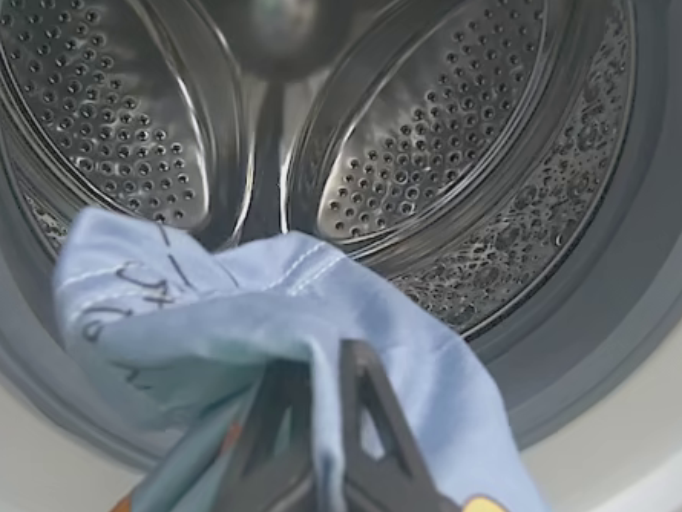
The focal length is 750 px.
> Could you check which is nearer to the camera, the surface at (196, 175) or the surface at (11, 459)? Answer in JSON.
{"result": "surface at (11, 459)"}
> The surface at (258, 212) or the surface at (529, 327), which one's closer? Answer in JSON.
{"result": "surface at (529, 327)"}
> Compute the depth of the surface at (11, 485) in camera coordinates. [millimeters] Answer in JSON.
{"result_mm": 319}
> Straight-line distance, the surface at (653, 247) to the surface at (529, 327) in millimeters? Answer in JSON.
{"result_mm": 73}
> Along the viewing direction, how far away is the surface at (653, 247) in millimeters? Answer in JSON.
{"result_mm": 319}
> the depth at the surface at (380, 246) in millimeters? Answer in JSON.
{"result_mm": 609}
